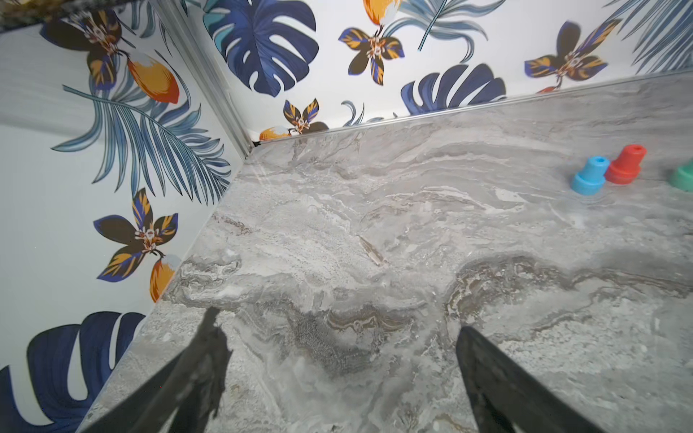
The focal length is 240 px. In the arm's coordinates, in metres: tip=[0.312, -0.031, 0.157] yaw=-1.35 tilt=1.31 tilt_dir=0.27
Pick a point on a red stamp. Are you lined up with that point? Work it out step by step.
Red stamp: at (625, 164)
Spot straight below the gripper: (381, 416)
Offset right in the image ≈ 0.304 m
Offset up in the image ≈ 0.192 m
Image right, in the arm's axes = (cos(yaw), sin(yaw)) = (cos(-1.35), sin(-1.35)) = (0.219, -0.976)
Image up, in the arm's axes = (-sin(yaw), cos(yaw)) = (0.976, 0.219)
Move = offset right × image right + offset up × image up = 0.304 × (0.219, -0.976) + 0.192 × (0.976, 0.219) = (0.254, -0.255) m
Goal = tip + move = (0.312, -0.031) + (0.254, -0.255) = (0.566, -0.286) m
Length of the move = √(0.254² + (-0.255)²) = 0.360 m
Lined up (within 0.02 m)? 0.360 ≥ 0.02, so no
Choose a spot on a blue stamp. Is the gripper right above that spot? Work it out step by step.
Blue stamp: at (589, 176)
Spot straight below the gripper: (381, 416)
Offset right in the image ≈ 0.265 m
Offset up in the image ≈ 0.187 m
Image right, in the arm's axes = (cos(yaw), sin(yaw)) = (cos(-1.35), sin(-1.35)) = (0.219, -0.976)
Image up, in the arm's axes = (-sin(yaw), cos(yaw)) = (0.976, 0.219)
Move = offset right × image right + offset up × image up = 0.265 × (0.219, -0.976) + 0.187 × (0.976, 0.219) = (0.241, -0.218) m
Goal = tip + move = (0.312, -0.031) + (0.241, -0.218) = (0.553, -0.249) m
Length of the move = √(0.241² + (-0.218)²) = 0.325 m
Lined up (within 0.02 m)? 0.325 ≥ 0.02, so no
